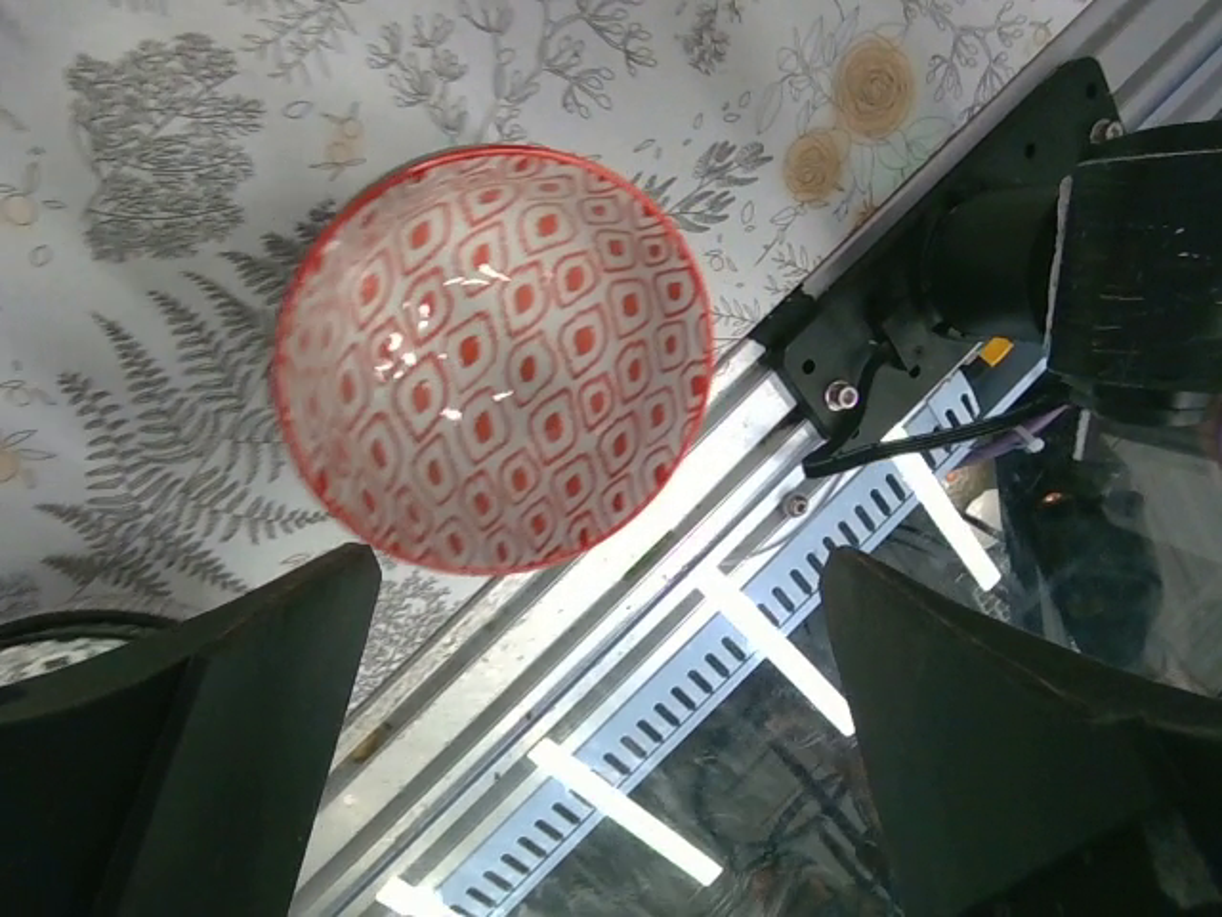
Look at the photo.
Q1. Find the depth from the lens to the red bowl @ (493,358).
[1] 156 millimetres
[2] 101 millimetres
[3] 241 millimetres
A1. [3] 241 millimetres

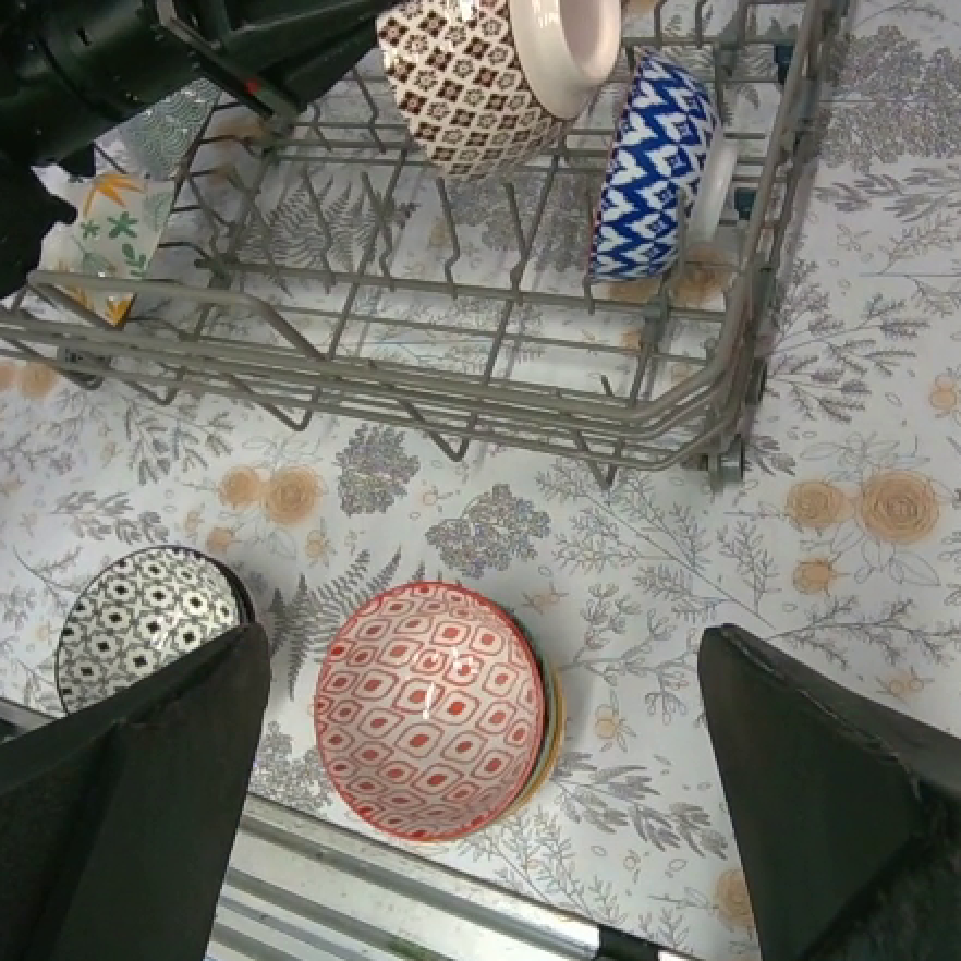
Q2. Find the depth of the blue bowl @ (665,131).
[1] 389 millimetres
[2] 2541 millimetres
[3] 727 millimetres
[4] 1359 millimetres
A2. [1] 389 millimetres

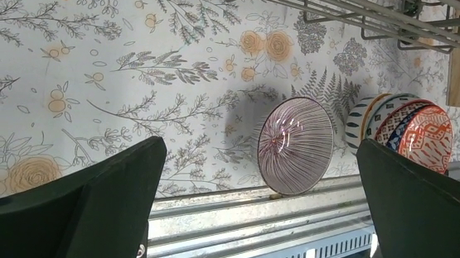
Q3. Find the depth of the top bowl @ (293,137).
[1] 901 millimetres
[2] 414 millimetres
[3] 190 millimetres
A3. [2] 414 millimetres

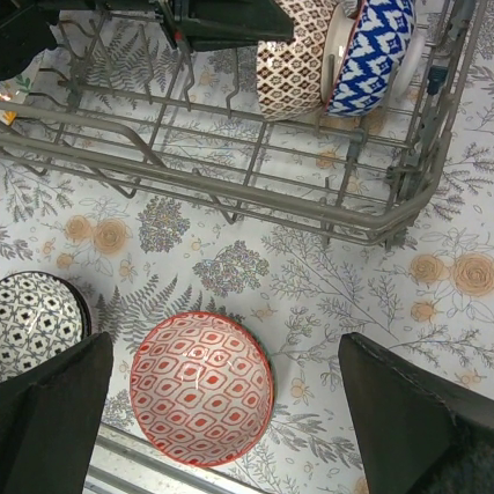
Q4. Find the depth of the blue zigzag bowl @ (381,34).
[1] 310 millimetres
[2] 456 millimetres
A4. [1] 310 millimetres

